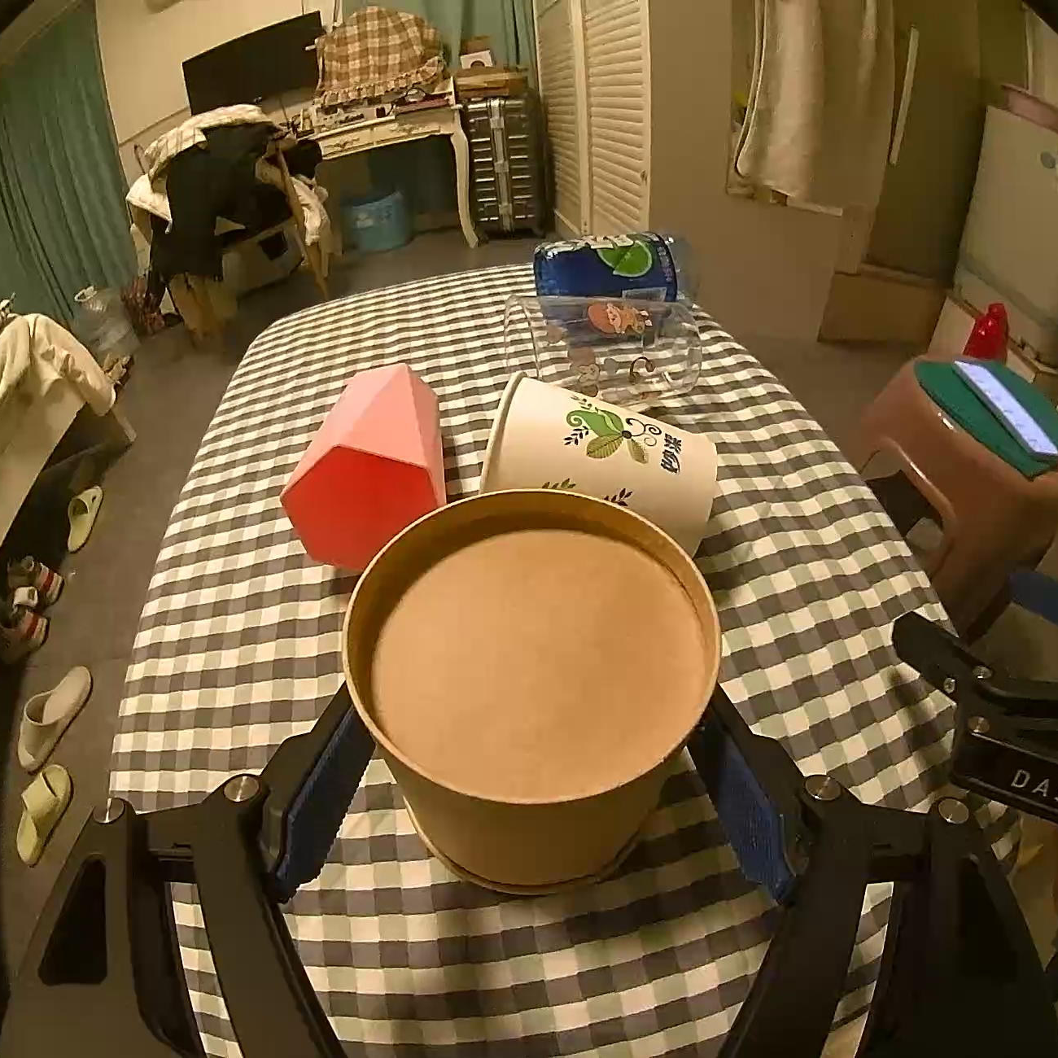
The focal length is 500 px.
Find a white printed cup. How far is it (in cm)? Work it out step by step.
Position in the image: (550, 439)
Opposite edges: (491, 428), (713, 495)
Span in the image = √((713 - 491)² + (495 - 428)²) = 232 px
Real span ≈ 8.1 cm
Distance = focal length · real span / span in the image = 500 · 8.1 / 232 = 17.5 cm
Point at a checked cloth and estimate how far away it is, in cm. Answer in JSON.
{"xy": [645, 960], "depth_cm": 11.2}
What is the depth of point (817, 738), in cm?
15.2
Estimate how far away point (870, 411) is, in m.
0.469
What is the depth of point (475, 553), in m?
0.121
